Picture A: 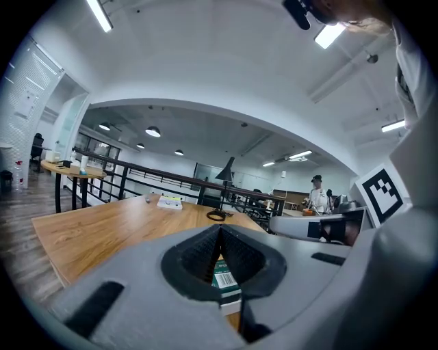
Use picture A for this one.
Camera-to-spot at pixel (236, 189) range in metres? 1.46
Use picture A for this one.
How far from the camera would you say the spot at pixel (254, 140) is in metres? 4.85
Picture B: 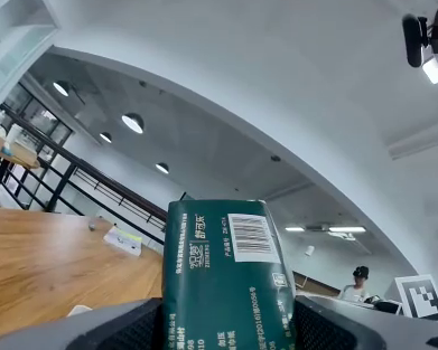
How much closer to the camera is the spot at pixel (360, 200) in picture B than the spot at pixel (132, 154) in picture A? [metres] 4.56
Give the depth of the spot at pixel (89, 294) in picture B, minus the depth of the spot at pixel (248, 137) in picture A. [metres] -4.48
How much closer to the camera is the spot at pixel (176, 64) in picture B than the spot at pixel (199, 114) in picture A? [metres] 1.88
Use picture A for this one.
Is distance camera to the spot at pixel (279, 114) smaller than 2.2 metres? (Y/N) Y.
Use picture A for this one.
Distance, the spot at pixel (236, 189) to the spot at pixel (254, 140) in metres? 4.18
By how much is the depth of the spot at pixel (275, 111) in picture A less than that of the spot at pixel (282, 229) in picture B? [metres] 5.45
